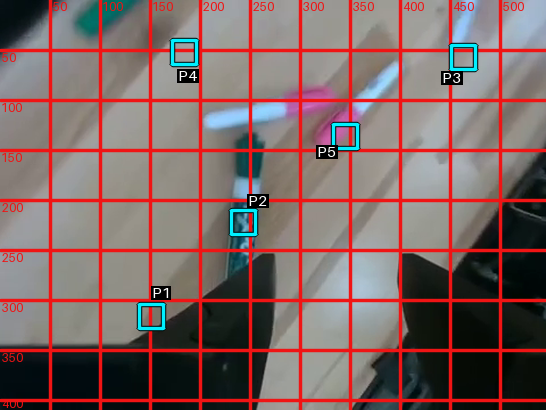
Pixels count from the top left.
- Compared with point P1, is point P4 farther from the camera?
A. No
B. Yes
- A. No
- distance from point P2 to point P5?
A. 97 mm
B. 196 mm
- A. 97 mm
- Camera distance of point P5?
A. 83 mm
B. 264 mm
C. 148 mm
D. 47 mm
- B. 264 mm
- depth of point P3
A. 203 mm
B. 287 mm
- B. 287 mm
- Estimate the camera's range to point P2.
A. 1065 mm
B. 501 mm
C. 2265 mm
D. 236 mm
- D. 236 mm
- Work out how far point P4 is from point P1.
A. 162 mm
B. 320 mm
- A. 162 mm
